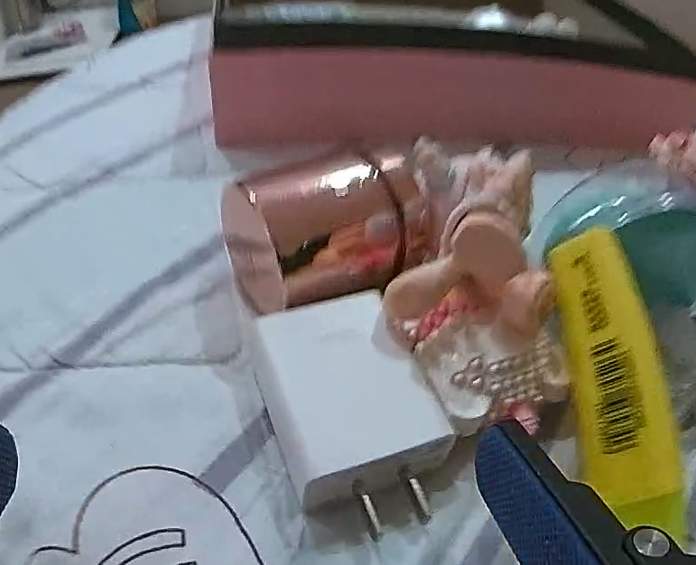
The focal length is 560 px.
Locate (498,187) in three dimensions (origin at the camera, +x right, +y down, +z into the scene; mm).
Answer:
(43, -26, 150)

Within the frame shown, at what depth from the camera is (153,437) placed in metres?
0.135

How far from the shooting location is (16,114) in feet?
0.834

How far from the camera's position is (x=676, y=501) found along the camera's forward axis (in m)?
0.110

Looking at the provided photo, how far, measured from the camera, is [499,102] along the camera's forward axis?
0.825ft

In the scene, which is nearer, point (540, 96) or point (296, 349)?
point (296, 349)

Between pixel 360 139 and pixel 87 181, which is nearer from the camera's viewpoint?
pixel 87 181

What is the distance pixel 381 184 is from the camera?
162mm

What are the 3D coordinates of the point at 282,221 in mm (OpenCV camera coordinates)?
(-18, -17, 151)

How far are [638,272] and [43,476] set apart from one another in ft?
0.611

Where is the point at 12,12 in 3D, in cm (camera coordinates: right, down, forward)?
(-76.6, -64.7, 102.2)

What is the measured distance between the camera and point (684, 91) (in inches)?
10.24

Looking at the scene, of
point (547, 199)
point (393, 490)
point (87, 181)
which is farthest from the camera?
point (547, 199)

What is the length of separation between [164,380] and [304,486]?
0.180 ft

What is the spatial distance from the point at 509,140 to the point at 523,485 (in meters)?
0.208

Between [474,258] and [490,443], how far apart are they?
4.7cm

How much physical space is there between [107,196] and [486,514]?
17.9cm

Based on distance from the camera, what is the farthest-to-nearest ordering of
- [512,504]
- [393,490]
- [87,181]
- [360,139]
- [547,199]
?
[360,139]
[547,199]
[87,181]
[393,490]
[512,504]

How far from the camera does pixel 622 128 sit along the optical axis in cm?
27.0

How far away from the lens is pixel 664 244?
0.163 m

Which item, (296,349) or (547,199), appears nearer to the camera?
(296,349)

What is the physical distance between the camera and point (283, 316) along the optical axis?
0.146 metres

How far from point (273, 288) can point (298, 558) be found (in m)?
0.075
